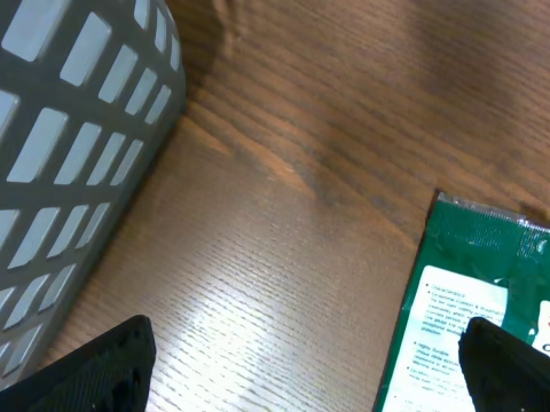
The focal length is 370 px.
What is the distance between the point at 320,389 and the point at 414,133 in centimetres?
17.1

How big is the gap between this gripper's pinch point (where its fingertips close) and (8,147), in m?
0.103

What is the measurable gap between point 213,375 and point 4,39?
0.677 feet

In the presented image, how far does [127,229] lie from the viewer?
248mm

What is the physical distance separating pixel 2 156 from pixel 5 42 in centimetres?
3.4

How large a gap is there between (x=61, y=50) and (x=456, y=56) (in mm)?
214

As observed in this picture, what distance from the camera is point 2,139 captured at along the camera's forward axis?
0.373 ft

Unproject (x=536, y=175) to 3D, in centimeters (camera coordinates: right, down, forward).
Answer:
(16.2, -1.9, 21.7)

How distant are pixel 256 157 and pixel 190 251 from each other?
0.239 ft

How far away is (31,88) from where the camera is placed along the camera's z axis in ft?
0.375

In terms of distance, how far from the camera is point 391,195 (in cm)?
22.7

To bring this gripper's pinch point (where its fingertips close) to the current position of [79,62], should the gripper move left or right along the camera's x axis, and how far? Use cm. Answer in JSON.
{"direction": "left", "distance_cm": 7.2}

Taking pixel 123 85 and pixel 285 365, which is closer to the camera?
pixel 123 85

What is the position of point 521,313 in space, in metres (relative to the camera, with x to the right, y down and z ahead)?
(0.142, 0.062, 0.202)

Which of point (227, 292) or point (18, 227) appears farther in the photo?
point (227, 292)

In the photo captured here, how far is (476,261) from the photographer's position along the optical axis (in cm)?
21.0

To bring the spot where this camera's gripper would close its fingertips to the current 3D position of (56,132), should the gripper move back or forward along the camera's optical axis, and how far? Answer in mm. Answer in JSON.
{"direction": "forward", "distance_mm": 39}

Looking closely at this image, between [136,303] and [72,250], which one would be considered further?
[136,303]

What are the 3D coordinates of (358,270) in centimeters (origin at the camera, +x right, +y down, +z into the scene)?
(5.2, 4.0, 22.9)

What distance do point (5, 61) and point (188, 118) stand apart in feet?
0.475

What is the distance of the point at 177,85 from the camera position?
0.213 m

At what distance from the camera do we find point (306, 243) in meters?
0.233

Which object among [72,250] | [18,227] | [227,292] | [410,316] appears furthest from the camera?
[227,292]

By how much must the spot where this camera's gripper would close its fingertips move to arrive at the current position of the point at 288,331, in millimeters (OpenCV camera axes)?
(2, 45, 138)

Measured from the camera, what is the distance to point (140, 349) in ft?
0.311

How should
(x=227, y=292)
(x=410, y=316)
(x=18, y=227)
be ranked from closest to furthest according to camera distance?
(x=18, y=227), (x=410, y=316), (x=227, y=292)

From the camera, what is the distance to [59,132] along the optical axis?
0.135m
